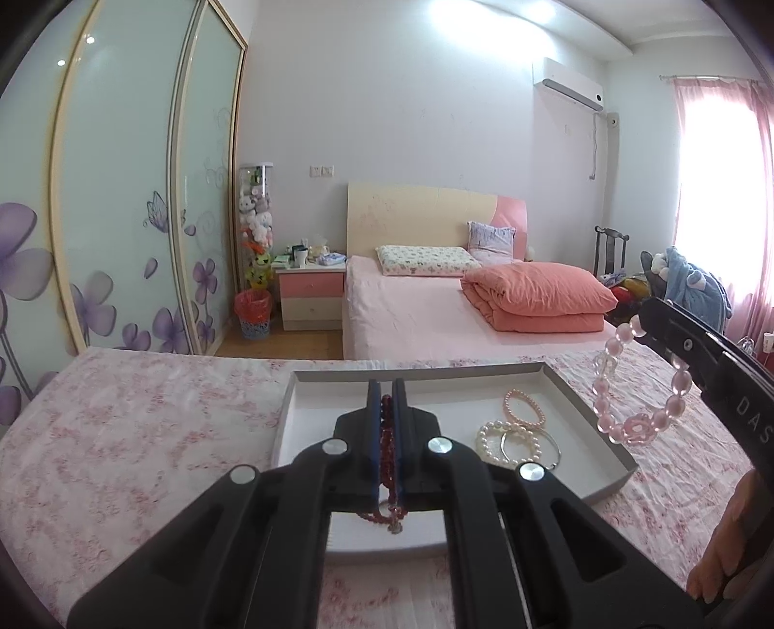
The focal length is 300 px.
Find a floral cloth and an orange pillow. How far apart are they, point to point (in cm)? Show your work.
Floral cloth: at (399, 261), depth ≈ 180.7 cm
Orange pillow: at (530, 289), depth ≈ 115.0 cm
Gap across the image ≈ 57.6 cm
Depth gap = 180.7 − 115.0 = 65.7 cm
Straight-line distance = √(gap across the image² + depth gap²) = √(57.6² + 65.7²) = 87.4 cm
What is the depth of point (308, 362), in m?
0.396
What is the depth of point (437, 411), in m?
0.315
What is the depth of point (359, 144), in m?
1.905
